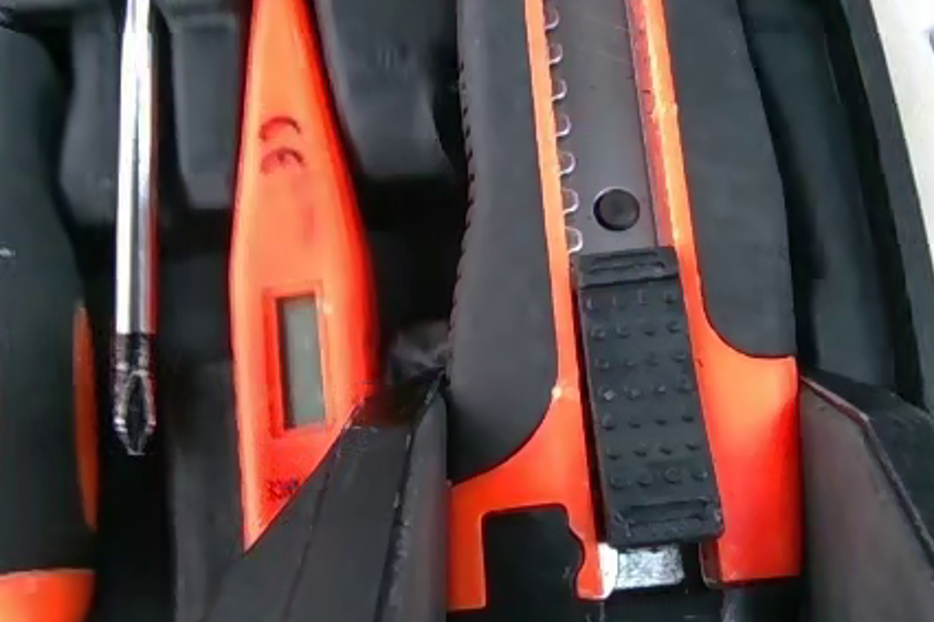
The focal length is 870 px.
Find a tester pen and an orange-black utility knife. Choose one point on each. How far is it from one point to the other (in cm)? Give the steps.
Tester pen: at (291, 304), depth ≈ 10.3 cm
Orange-black utility knife: at (587, 152), depth ≈ 10.6 cm
Gap in the image plane ≈ 4.0 cm
Depth gap = 10.6 - 10.3 = 0.3 cm
Straight-line distance = √(gap in the image plane² + depth gap²) = √(4.0² + 0.3²) = 4.0 cm
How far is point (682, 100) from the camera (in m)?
0.108
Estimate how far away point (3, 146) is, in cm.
11.1
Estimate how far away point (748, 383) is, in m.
0.096
